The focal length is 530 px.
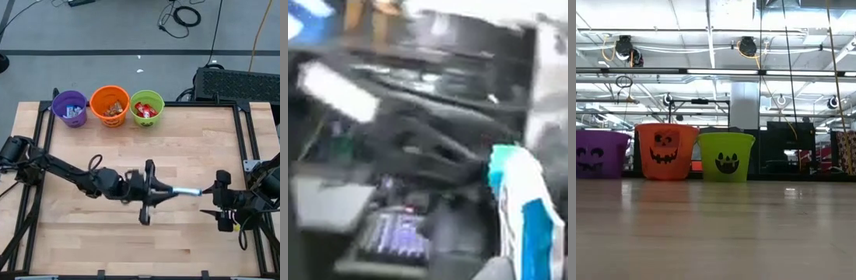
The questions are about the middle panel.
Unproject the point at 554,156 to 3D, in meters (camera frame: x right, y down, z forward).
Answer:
(0.069, 0.009, 0.286)

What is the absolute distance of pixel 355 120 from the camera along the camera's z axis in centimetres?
39.6

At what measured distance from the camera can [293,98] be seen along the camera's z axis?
0.49m

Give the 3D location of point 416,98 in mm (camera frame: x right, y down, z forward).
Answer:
(-7, -26, 361)

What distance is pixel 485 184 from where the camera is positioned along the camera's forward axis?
1.048ft

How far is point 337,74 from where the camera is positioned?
0.42 m

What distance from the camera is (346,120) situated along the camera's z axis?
15.98 inches

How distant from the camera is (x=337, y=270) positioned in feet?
3.54

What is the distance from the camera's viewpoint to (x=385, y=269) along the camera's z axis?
108.0 centimetres

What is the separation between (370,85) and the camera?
0.40m

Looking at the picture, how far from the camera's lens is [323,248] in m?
1.11
